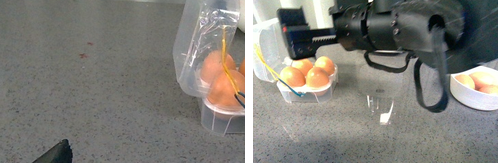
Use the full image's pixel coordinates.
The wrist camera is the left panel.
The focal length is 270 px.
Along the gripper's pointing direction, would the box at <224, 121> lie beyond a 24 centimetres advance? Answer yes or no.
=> no
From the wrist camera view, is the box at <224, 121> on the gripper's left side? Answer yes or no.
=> no
